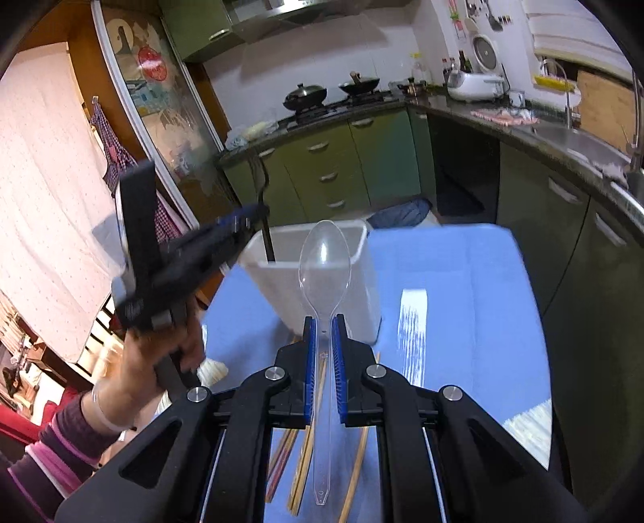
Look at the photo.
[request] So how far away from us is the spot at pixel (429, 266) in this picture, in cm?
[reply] It's roughly 38.7 centimetres from the lens.
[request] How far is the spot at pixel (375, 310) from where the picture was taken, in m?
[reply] The camera is 0.297 metres from the spot at pixel (375, 310).
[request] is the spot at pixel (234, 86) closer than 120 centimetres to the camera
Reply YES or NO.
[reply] NO
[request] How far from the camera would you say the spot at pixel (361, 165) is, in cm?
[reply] It's about 154.9 centimetres away.
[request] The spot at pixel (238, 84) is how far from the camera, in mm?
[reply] I'd say 1527 millimetres.
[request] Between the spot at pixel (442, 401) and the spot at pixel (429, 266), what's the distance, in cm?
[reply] I get 36.0 centimetres.
